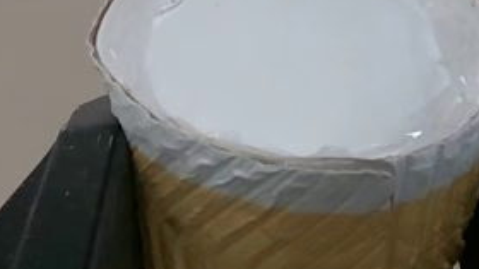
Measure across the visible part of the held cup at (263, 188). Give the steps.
Actual span ~ 3.9 cm
Endpoints: (141, 186), (478, 194)
Apparent span = sqrt((478 - 141)**2 + (194 - 186)**2) = 337 px
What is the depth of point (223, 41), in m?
0.082
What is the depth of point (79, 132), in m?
0.080
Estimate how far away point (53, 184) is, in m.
0.071
